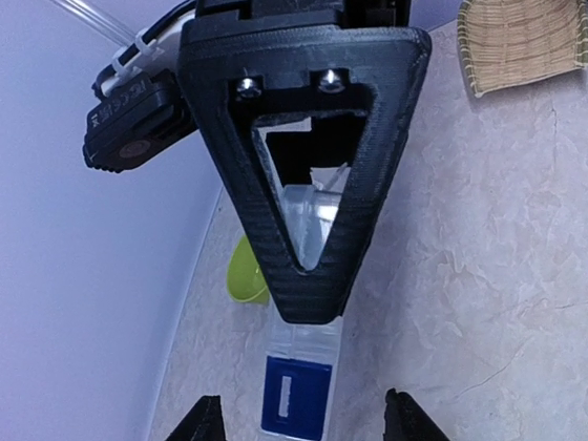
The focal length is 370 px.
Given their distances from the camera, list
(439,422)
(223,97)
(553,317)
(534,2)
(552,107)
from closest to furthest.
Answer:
1. (223,97)
2. (553,317)
3. (439,422)
4. (552,107)
5. (534,2)

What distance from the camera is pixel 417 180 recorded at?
0.38 metres

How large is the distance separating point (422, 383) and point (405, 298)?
0.08 meters

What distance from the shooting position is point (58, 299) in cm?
51.4

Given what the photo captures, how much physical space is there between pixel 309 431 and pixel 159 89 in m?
0.13

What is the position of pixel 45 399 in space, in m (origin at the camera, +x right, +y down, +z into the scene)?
(-0.401, 0.285, 0.454)

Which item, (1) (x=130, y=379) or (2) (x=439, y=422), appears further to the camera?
(1) (x=130, y=379)

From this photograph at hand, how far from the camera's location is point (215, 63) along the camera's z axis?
0.282 ft

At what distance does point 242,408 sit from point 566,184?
0.41 m

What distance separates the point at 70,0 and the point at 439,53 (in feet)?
2.39

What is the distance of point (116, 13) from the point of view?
2.096ft

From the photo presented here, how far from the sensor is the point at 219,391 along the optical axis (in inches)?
17.58

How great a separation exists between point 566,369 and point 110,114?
11.81 inches

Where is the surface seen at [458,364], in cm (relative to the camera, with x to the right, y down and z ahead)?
(12.6, 11.0, 25.1)

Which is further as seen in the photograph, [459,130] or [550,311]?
[459,130]

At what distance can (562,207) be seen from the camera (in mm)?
241

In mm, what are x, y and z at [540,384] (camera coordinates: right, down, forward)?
(167, 111, 196)

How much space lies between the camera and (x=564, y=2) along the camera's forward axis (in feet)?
0.95

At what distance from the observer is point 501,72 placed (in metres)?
0.32

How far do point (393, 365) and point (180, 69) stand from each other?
28.6 cm

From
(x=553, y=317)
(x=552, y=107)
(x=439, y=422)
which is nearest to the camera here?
(x=553, y=317)

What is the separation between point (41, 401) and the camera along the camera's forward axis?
44.8cm

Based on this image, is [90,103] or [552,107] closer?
[552,107]
